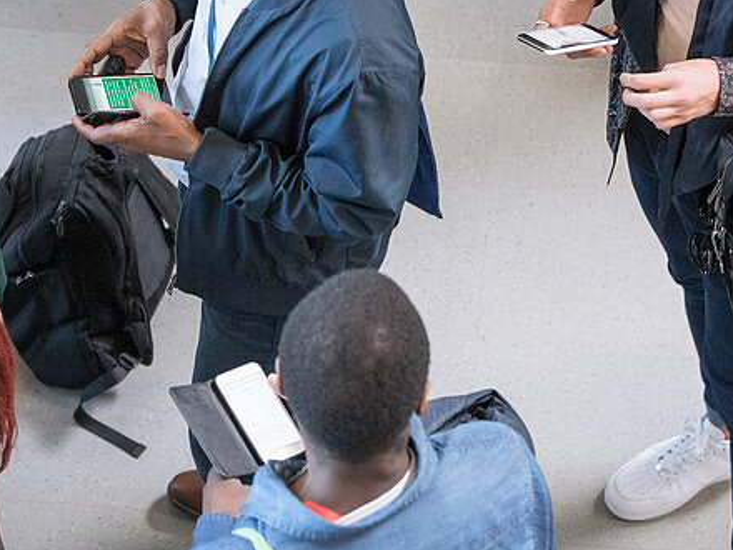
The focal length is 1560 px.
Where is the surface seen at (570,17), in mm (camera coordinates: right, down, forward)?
(337, -428, 2637)

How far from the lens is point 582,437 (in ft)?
10.8

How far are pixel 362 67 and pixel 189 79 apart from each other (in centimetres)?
38

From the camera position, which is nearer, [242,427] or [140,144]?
[242,427]

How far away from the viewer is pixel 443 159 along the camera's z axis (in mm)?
3819

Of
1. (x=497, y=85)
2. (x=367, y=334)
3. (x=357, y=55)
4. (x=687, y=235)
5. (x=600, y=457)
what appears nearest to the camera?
(x=367, y=334)

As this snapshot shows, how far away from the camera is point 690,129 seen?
7.97 feet

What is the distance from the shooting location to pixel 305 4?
225 centimetres

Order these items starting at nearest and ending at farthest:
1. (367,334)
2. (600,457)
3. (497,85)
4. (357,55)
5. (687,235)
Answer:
(367,334), (357,55), (687,235), (600,457), (497,85)

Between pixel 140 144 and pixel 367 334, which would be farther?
pixel 140 144

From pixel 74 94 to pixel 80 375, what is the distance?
982 millimetres

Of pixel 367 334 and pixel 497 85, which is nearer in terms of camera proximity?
pixel 367 334

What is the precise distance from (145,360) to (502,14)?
1.48 m

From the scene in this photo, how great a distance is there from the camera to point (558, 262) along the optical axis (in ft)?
11.8

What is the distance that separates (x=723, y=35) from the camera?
7.69 feet

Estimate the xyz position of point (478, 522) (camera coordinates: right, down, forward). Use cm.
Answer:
(12, 28, 176)

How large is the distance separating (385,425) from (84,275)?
164 centimetres

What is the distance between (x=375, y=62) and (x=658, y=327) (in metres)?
1.44

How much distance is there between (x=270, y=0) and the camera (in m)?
2.27

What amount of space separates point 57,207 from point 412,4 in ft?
4.72

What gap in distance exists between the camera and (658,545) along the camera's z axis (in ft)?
10.2

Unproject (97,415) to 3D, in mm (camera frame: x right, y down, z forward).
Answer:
(-579, 304, 3328)

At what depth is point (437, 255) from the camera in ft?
11.9
